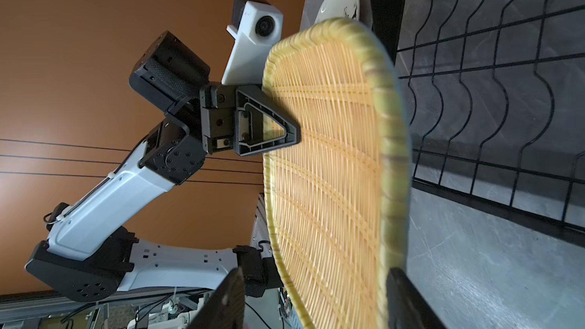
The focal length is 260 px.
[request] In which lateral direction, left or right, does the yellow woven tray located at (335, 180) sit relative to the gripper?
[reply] Right
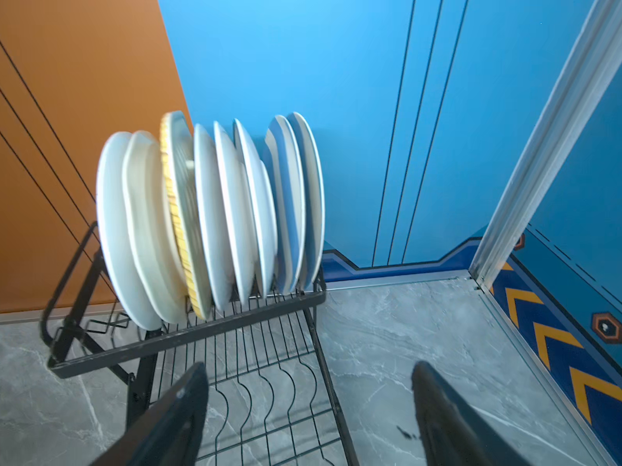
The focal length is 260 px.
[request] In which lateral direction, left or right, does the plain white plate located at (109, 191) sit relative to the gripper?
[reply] Left
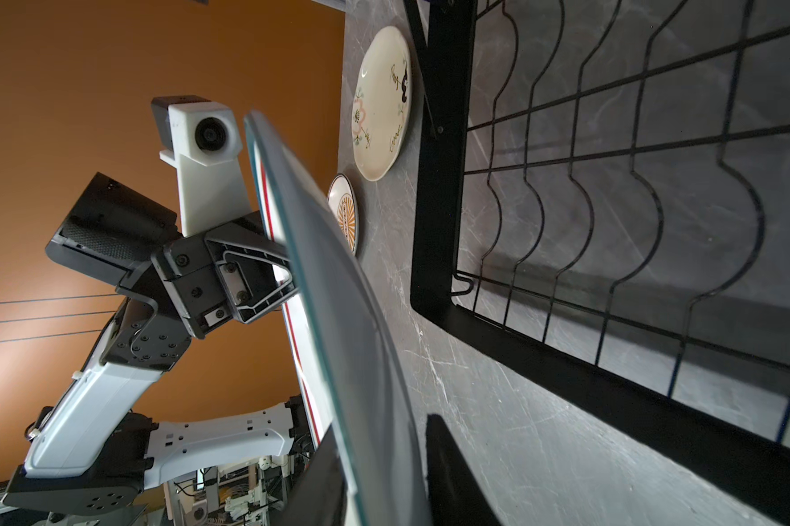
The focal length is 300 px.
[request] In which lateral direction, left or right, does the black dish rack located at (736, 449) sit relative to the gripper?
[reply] Right
